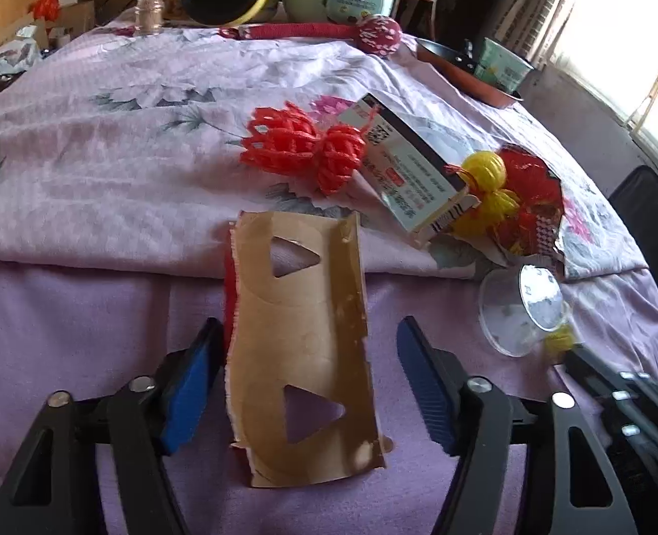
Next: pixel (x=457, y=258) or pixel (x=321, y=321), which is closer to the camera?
Pixel (x=321, y=321)
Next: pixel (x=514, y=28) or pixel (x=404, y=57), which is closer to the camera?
Pixel (x=404, y=57)
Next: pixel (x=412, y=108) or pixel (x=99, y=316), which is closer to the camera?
Pixel (x=99, y=316)
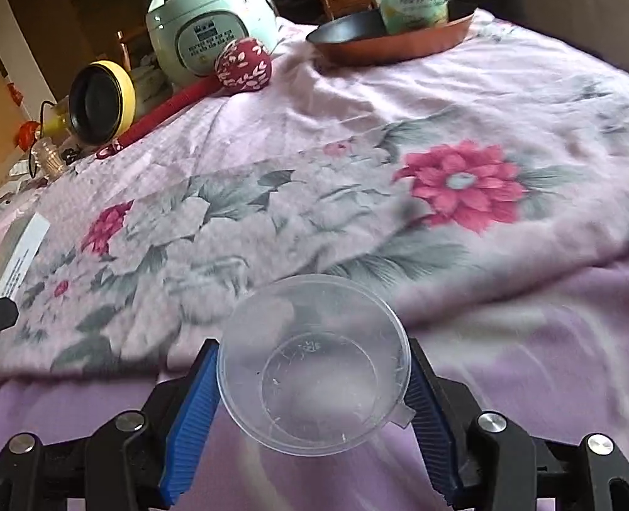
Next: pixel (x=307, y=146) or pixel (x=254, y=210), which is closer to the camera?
Pixel (x=254, y=210)
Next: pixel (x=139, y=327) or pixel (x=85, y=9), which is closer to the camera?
Pixel (x=139, y=327)
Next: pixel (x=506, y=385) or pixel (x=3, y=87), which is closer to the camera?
Pixel (x=506, y=385)
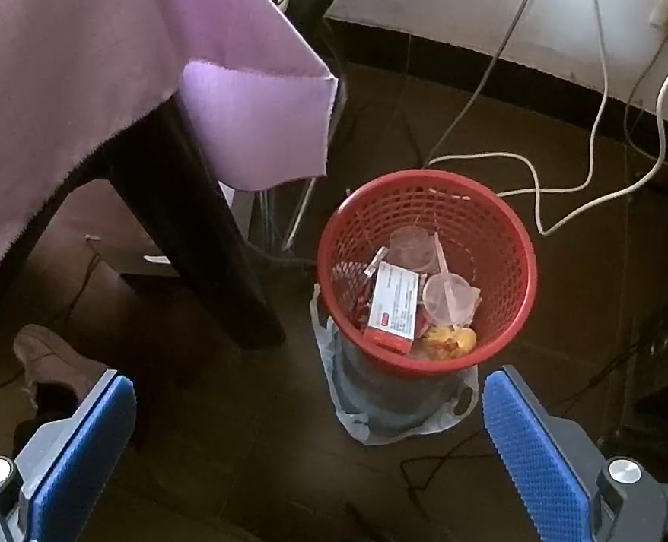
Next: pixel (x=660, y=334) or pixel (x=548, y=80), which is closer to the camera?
Pixel (x=660, y=334)
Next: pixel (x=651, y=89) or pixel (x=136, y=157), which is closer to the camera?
Pixel (x=136, y=157)
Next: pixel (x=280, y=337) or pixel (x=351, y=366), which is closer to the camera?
Pixel (x=351, y=366)
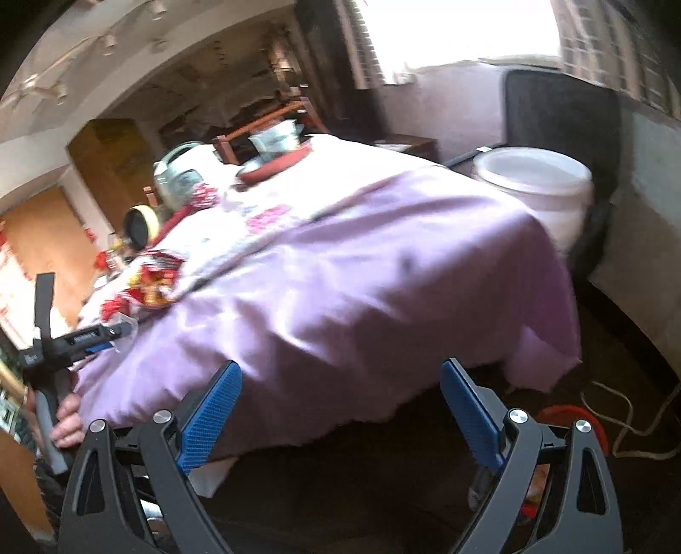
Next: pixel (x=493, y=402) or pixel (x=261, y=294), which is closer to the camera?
Pixel (x=493, y=402)
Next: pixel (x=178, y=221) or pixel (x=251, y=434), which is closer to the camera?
Pixel (x=251, y=434)
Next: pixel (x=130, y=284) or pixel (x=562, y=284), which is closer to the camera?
Pixel (x=562, y=284)
